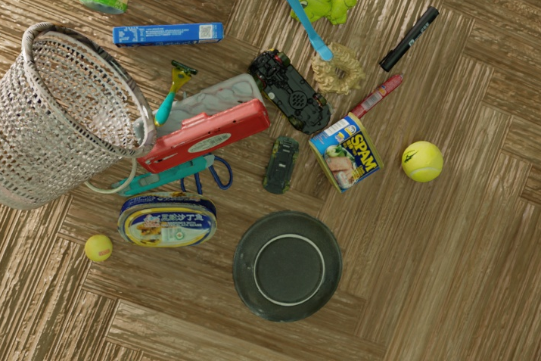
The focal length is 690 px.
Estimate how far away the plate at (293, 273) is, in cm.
110.0
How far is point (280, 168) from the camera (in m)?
1.072
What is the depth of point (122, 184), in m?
1.043
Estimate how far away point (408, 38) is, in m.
1.125
